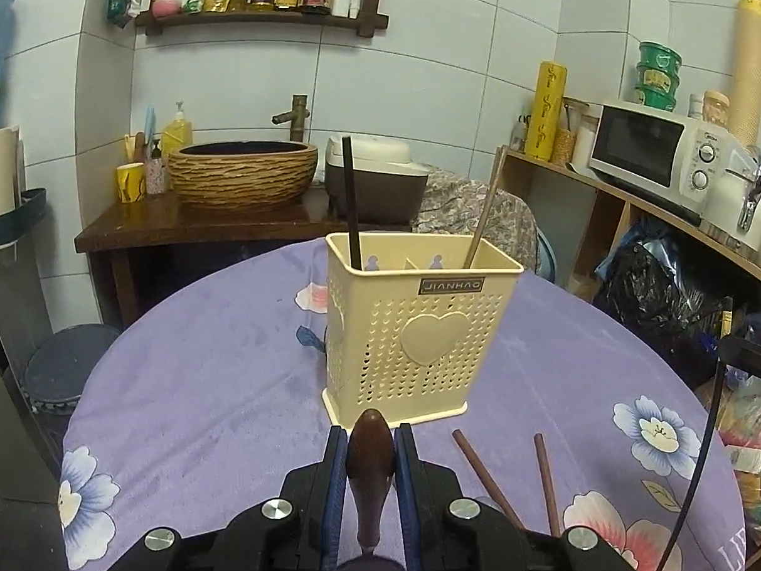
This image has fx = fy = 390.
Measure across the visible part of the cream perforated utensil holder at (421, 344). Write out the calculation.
Physical size ≈ 16.7 cm
Edge pixels: (421, 421), (425, 234)
Size in the image = sqrt((425 - 421)^2 + (421 - 234)^2) = 187 px
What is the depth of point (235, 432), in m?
0.307
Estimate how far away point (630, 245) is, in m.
0.769
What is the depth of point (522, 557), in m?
0.061
